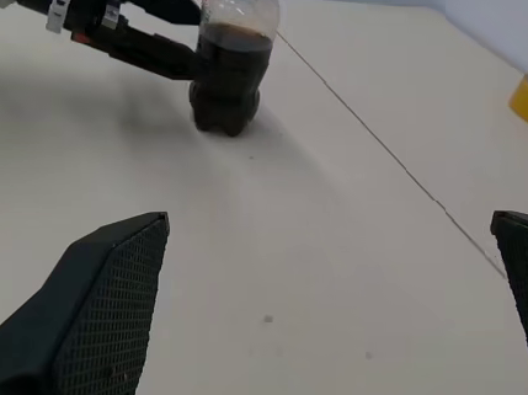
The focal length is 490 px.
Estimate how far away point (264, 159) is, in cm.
39.9
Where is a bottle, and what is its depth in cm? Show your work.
Location: (240, 20)
Edge pixels: (201, 22), (275, 36)
Apparent span = √((275 - 201)² + (36 - 22)²) = 75 px
Physical span ≈ 5.5 cm
Distance = focal length · physical span / apparent span = 490 · 5.5 / 75 = 35.9 cm
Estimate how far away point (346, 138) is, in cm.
46.1
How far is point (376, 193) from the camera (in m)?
0.40
